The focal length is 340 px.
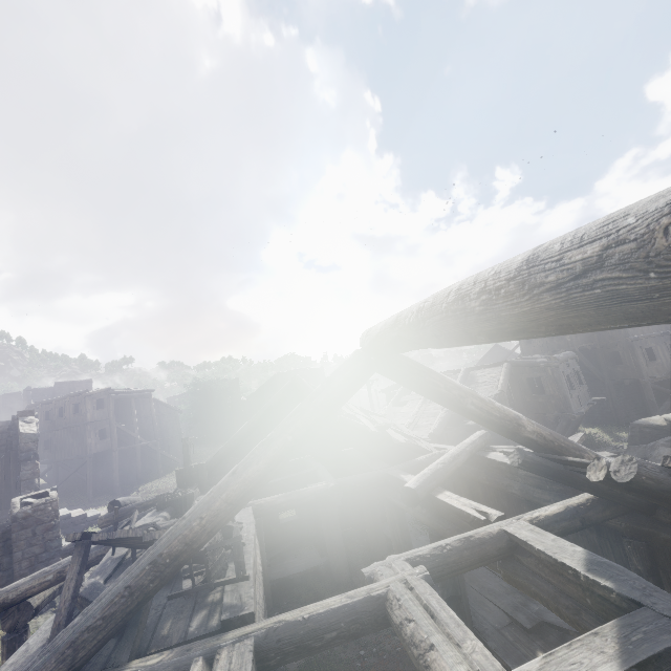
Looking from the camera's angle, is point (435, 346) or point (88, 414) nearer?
point (435, 346)

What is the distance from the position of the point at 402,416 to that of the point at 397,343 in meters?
17.5

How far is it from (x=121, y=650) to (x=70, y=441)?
3562 cm

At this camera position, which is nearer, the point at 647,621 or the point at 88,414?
the point at 647,621

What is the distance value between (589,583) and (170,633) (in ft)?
16.0

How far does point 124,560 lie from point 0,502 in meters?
20.6

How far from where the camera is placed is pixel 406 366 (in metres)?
4.74

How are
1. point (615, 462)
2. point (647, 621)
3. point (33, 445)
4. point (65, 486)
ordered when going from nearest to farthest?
point (647, 621), point (615, 462), point (33, 445), point (65, 486)

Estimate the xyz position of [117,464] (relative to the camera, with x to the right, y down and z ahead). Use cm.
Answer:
(-2054, 1222, 3167)

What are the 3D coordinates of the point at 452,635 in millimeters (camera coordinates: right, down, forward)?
(1100, 2828, 3158)

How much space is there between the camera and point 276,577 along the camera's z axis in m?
10.6

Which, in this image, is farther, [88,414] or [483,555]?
[88,414]

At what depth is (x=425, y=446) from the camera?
428 inches

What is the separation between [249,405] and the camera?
59.9 metres

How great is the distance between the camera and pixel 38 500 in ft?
43.3

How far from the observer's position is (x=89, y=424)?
99.2 feet

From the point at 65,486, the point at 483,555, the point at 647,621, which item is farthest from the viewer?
the point at 65,486

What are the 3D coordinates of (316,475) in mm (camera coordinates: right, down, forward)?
(-614, 4433, 10625)

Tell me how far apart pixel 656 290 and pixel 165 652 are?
16.9 ft

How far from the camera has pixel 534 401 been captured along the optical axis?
18203mm

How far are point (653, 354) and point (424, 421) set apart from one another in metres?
17.8

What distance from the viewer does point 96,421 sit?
102 ft

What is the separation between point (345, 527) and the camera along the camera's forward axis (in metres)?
13.4
